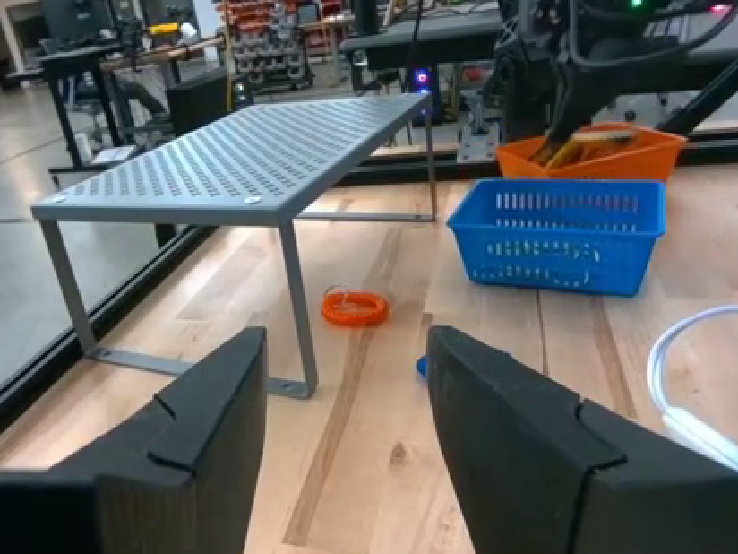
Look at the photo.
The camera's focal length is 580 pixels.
the grey perforated stand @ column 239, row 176 L/R of the gripper:
left
the grey perforated stand ahead of fingertips along the gripper's axis (centimetres):
30.5
